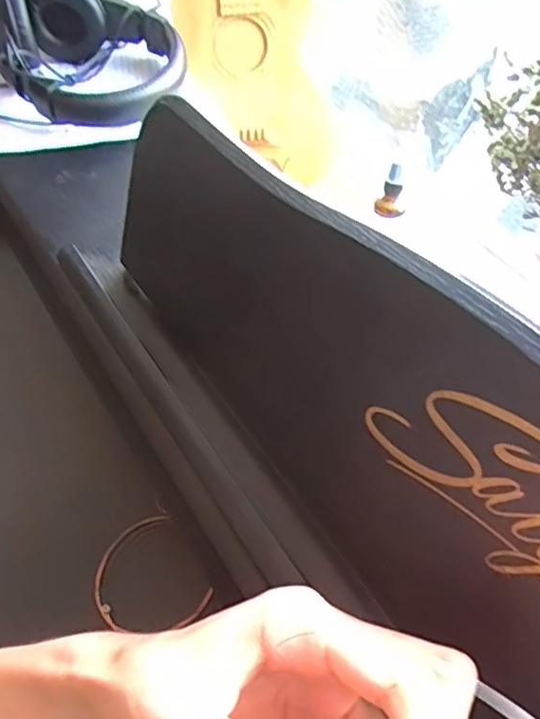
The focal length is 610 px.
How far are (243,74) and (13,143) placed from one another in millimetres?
266

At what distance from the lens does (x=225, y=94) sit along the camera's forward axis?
2.299 ft

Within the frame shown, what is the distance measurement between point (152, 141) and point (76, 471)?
2.439 ft

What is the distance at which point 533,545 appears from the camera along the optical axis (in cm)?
20.4

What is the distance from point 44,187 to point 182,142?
19.1 cm

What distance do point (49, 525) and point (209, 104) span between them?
706 mm

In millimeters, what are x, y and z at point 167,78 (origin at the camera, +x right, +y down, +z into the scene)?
(-97, -266, 597)

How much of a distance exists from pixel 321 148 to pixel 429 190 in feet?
0.442

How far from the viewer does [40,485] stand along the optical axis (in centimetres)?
101.3

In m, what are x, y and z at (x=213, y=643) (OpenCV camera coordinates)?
(-0.019, 0.094, 0.199)

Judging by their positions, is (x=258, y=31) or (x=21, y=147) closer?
(x=21, y=147)

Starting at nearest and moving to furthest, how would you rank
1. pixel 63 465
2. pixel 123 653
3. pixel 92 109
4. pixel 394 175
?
1. pixel 123 653
2. pixel 92 109
3. pixel 394 175
4. pixel 63 465

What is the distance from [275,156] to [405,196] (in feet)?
0.527

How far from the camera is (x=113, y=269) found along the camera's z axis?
17.48 inches

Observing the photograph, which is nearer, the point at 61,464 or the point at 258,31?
the point at 258,31

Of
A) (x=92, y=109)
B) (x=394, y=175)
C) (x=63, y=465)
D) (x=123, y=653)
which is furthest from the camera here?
(x=63, y=465)

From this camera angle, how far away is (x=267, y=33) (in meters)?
0.675

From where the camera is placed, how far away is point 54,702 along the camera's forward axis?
0.758 feet

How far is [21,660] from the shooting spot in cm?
24.4

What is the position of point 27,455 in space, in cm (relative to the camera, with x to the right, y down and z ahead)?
(-39.9, 15.9, 101.2)

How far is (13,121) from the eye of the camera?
580 mm

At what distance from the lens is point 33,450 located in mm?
1016
